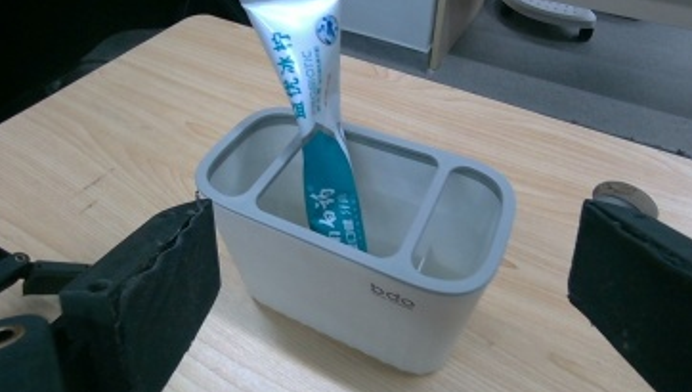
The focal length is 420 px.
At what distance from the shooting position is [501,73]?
1.455m

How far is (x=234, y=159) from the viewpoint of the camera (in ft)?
0.763

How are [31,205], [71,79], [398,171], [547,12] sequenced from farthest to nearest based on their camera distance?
[547,12] → [71,79] → [31,205] → [398,171]

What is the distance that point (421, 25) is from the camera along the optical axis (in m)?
1.369

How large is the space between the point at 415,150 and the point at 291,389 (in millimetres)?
156

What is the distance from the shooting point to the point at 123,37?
148.4cm

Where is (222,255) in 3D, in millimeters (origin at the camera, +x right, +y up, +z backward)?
(-90, -43, -308)

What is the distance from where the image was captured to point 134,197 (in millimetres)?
348

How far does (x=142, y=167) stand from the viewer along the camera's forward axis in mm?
370

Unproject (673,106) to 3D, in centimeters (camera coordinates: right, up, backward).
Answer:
(108.1, 29.6, -132.1)

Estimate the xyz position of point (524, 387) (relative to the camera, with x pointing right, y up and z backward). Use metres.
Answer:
(0.106, -0.113, -0.243)

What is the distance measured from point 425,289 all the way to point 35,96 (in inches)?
63.45

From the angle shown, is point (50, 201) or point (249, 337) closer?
point (249, 337)

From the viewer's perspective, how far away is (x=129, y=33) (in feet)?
4.909

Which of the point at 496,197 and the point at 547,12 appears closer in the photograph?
the point at 496,197

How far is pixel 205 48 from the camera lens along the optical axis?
0.499m

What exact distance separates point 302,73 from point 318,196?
60 mm

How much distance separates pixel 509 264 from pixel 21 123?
1.534 ft

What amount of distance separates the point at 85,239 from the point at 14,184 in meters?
0.103

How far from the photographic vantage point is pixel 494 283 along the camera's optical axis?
28.7cm

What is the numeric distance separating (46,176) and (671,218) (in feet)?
1.709

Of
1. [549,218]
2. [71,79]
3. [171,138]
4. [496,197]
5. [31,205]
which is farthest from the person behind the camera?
[71,79]

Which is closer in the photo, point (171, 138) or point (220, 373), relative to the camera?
point (220, 373)
